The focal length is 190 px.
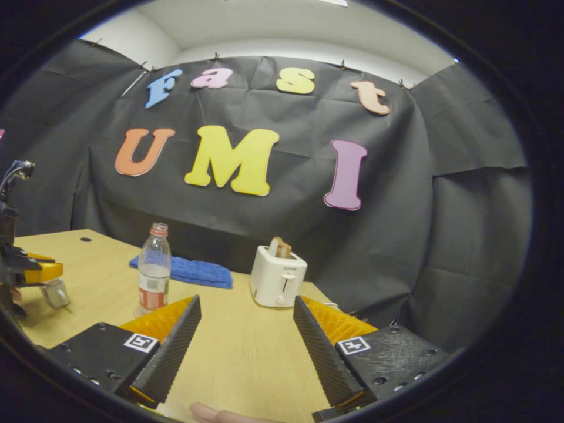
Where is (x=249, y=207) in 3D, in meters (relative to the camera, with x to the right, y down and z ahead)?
(-0.117, -0.018, 0.671)

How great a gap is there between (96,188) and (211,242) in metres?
0.767

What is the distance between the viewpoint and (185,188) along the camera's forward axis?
670 millimetres

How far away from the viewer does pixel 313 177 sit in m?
0.666

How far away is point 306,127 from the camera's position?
2.323 feet

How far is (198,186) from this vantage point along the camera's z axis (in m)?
0.675

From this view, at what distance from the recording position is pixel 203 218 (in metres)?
0.660

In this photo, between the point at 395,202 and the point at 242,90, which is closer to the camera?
the point at 395,202

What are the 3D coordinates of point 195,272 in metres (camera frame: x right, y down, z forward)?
(-0.275, 0.227, 0.538)

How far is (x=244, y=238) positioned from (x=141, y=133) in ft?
2.726

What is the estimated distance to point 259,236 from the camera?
0.670 metres

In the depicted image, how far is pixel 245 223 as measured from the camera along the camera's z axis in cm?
66.6

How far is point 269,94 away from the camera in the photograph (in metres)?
0.740

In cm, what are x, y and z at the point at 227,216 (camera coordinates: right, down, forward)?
(-19.8, 2.1, 66.7)

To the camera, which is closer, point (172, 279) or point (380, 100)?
point (172, 279)

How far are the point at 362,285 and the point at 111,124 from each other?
164.4 centimetres

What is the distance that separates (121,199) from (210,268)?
0.567m

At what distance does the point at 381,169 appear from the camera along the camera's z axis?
656mm

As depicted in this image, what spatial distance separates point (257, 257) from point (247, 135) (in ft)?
1.753

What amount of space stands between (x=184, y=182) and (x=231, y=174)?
0.657ft

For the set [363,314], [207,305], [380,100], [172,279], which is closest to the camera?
[207,305]

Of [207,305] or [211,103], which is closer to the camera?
[207,305]

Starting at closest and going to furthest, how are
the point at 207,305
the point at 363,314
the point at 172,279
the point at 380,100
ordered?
1. the point at 207,305
2. the point at 172,279
3. the point at 363,314
4. the point at 380,100
